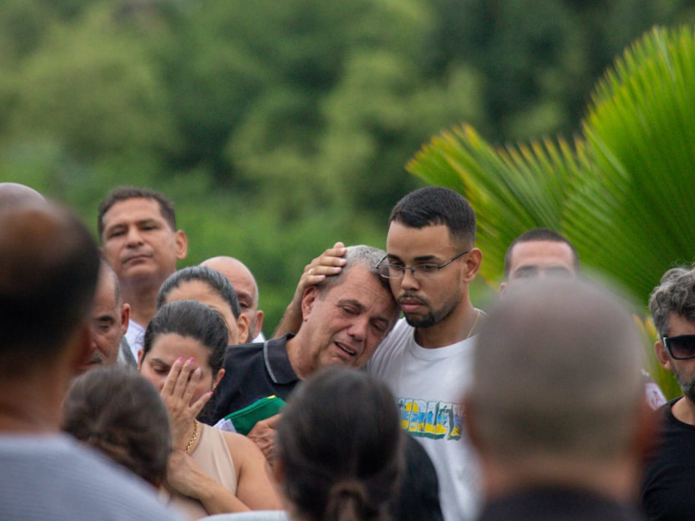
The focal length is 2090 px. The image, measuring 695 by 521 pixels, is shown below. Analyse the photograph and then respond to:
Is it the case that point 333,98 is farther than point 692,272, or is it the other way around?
point 333,98

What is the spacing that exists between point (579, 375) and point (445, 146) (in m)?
9.79

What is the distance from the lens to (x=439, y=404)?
7791 mm

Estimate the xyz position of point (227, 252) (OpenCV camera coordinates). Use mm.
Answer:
(-2755, -184, 47987)

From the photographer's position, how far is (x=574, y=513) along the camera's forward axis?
3.02m

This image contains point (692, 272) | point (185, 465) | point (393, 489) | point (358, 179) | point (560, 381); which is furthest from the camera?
point (358, 179)

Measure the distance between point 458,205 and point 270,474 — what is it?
1655 mm

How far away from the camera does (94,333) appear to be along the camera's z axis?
28.2ft

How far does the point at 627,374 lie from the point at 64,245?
0.96 metres

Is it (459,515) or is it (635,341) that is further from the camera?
(459,515)

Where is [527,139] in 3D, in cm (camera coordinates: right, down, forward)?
(523, -352, 6065)

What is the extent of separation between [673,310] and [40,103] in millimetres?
72588

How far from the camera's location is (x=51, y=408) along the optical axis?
3507mm

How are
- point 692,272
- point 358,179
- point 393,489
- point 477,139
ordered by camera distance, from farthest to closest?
point 358,179 > point 477,139 > point 692,272 > point 393,489

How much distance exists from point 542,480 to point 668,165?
8.53 metres

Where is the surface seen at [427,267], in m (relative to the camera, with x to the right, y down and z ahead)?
(0.31, 0.03, 8.12)

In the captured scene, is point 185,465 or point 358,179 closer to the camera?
point 185,465

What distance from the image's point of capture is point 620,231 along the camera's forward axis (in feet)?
38.7

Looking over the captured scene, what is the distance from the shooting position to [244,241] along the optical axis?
5074 cm

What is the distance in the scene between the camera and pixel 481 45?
67.5 m

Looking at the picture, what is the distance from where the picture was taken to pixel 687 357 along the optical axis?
7.88 meters

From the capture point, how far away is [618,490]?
314 centimetres

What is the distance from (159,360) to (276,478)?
9.13 feet
